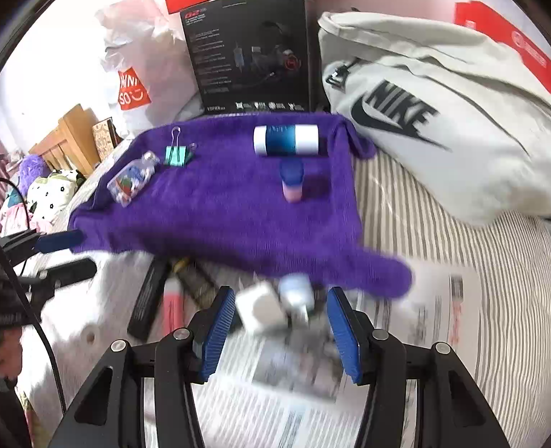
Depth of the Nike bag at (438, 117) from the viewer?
~14.9 cm
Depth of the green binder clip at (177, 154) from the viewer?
~27.1 cm
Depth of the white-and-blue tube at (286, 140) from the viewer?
~23.6 cm
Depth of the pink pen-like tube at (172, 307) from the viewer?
~15.0 cm
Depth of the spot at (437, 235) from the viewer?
~17.4 cm
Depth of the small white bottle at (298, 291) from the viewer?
~14.0 cm
